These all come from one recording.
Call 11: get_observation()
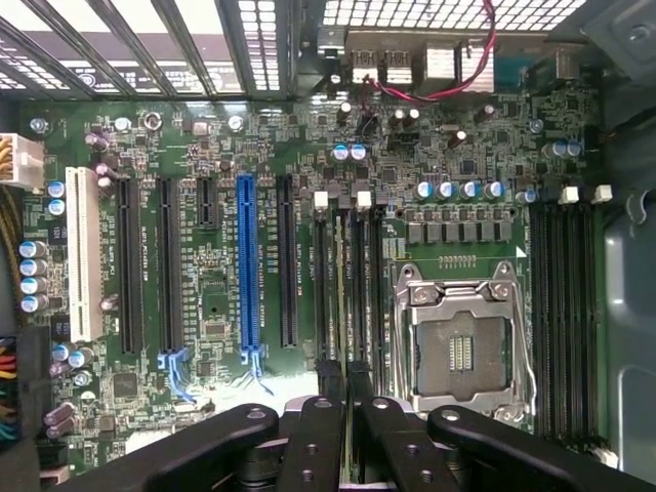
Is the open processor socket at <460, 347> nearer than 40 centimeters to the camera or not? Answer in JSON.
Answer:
{"estimate": true}
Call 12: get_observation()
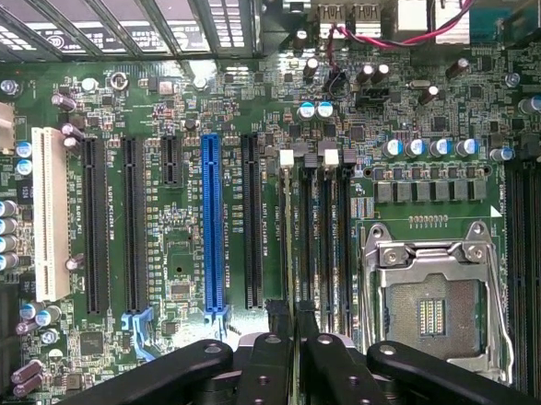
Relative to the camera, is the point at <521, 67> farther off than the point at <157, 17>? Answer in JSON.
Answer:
{"estimate": true}
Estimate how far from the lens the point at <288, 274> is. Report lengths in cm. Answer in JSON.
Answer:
{"estimate_cm": 19}
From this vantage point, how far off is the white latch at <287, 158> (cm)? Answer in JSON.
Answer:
{"estimate_cm": 18}
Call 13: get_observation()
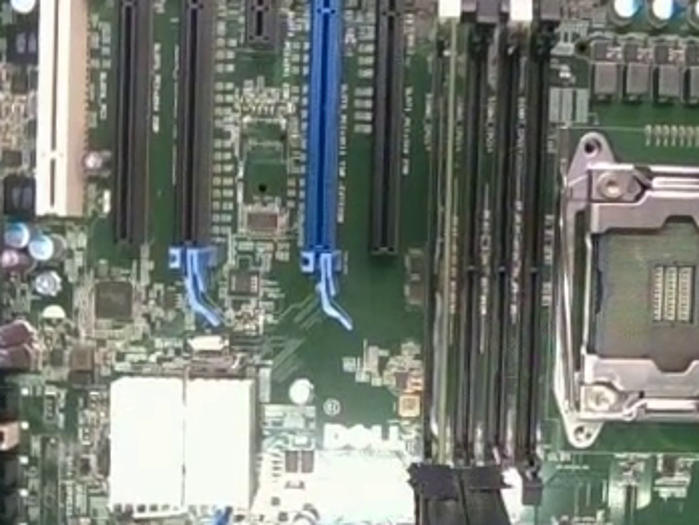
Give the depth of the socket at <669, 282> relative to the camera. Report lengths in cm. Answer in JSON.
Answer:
{"estimate_cm": 25}
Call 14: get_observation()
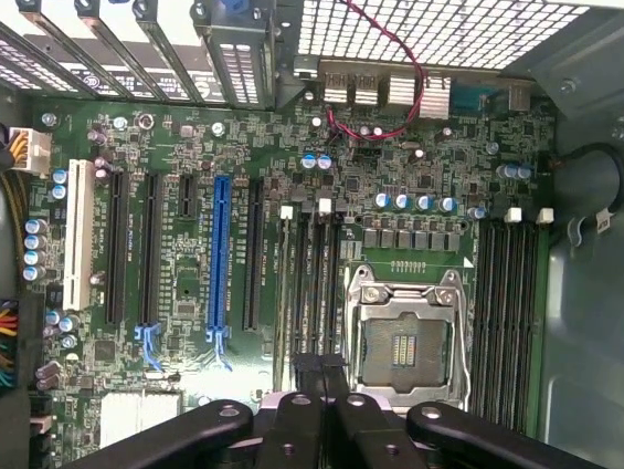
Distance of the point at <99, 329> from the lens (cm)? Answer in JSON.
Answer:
{"estimate_cm": 26}
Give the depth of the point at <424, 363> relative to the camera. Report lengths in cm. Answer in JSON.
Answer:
{"estimate_cm": 27}
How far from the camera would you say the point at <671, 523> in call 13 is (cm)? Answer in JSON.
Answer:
{"estimate_cm": 26}
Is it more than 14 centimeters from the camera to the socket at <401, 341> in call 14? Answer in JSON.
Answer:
{"estimate": true}
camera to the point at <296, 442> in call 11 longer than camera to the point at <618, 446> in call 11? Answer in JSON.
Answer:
{"estimate": false}
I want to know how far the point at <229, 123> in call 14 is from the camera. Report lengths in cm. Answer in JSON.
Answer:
{"estimate_cm": 26}
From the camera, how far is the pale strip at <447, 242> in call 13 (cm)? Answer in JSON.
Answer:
{"estimate_cm": 25}
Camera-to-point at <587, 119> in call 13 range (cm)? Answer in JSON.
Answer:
{"estimate_cm": 25}
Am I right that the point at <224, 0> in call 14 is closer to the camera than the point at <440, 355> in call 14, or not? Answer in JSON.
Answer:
{"estimate": true}
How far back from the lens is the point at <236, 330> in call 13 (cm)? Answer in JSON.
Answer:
{"estimate_cm": 26}
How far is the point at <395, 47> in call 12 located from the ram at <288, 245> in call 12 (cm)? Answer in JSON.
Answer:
{"estimate_cm": 12}
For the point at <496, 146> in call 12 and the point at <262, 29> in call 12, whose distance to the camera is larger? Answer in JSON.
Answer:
{"estimate": "point at <496, 146> in call 12"}
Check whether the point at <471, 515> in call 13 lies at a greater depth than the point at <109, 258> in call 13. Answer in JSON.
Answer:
{"estimate": false}
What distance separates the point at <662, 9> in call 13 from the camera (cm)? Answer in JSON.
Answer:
{"estimate_cm": 24}
